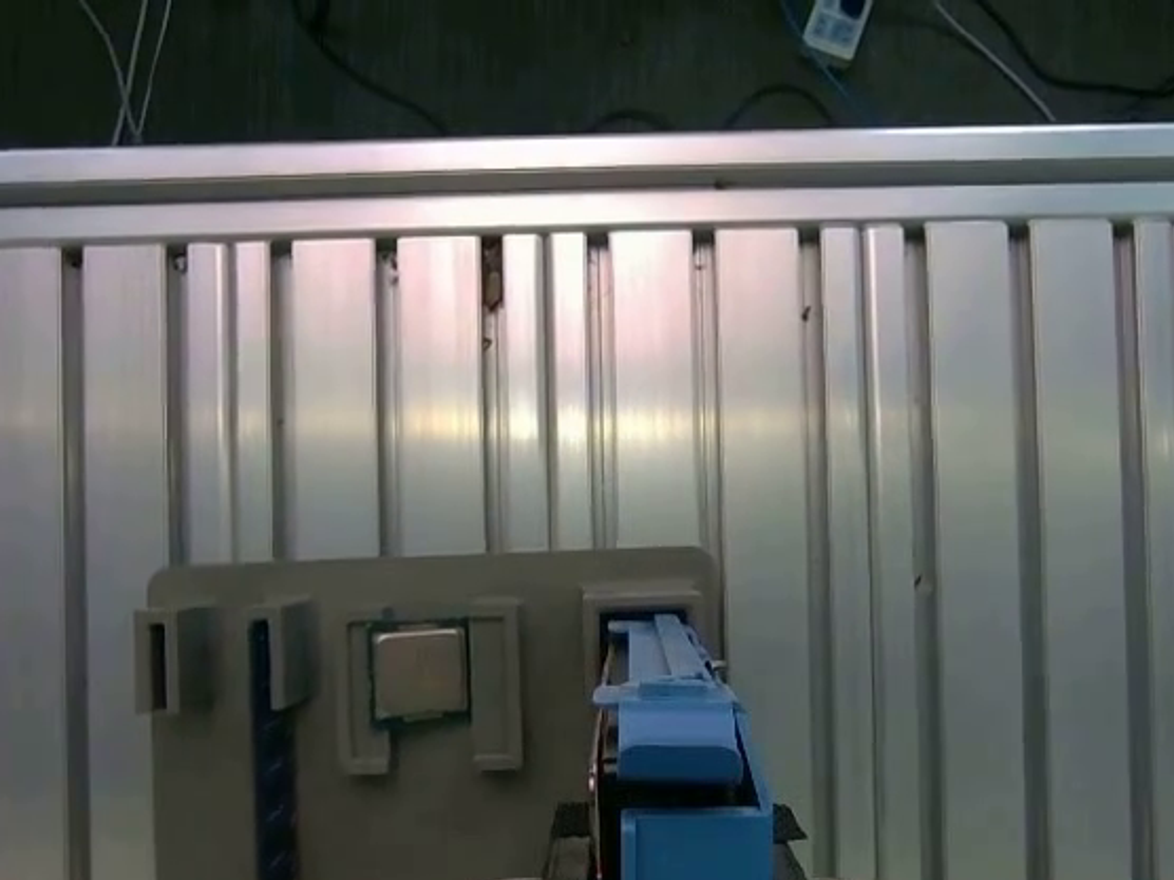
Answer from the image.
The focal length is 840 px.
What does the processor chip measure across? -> 0.032 m
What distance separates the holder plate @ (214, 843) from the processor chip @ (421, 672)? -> 0.101 m
